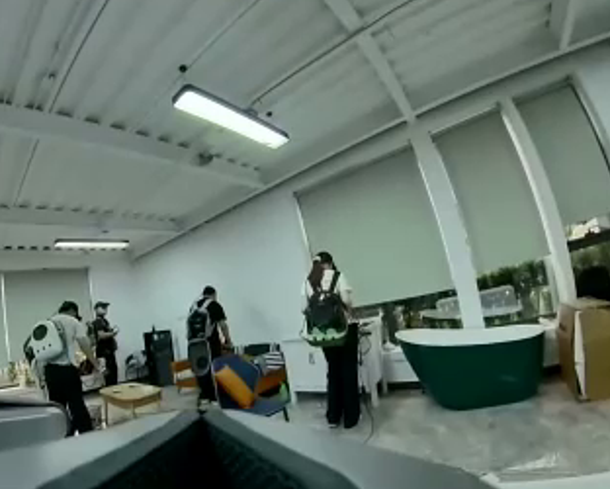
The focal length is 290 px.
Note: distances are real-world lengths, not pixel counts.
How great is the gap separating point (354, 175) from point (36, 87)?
309.7cm

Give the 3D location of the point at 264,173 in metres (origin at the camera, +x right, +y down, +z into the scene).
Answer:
(-0.459, -0.868, 3.554)

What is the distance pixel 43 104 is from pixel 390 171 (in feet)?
10.531

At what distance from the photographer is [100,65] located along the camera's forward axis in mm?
1375

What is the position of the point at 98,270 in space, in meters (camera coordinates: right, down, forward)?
(-3.168, 0.398, 3.834)

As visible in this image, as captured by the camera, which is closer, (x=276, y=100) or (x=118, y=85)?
(x=118, y=85)

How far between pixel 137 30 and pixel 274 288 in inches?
121.53

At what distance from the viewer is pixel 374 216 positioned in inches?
130.79

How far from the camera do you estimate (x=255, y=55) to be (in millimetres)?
1839

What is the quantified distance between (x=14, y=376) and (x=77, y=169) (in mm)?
3389

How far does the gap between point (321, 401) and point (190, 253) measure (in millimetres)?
2911

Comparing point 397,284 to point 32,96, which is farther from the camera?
point 397,284

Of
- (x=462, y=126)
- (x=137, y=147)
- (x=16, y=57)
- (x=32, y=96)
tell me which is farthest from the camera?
(x=462, y=126)

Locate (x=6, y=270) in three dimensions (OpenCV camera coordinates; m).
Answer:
(-4.249, 0.344, 2.863)

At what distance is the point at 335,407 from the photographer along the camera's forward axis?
231.6 cm

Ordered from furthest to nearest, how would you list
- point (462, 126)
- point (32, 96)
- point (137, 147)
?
1. point (462, 126)
2. point (137, 147)
3. point (32, 96)

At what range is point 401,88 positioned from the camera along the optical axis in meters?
2.479

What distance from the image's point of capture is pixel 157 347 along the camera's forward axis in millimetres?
4075

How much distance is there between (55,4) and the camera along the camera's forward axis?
2.937ft

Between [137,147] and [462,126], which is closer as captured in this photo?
[137,147]

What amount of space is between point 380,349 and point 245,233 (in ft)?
7.270

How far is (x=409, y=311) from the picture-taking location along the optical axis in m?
3.156

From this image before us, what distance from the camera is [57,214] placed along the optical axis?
8.752 ft
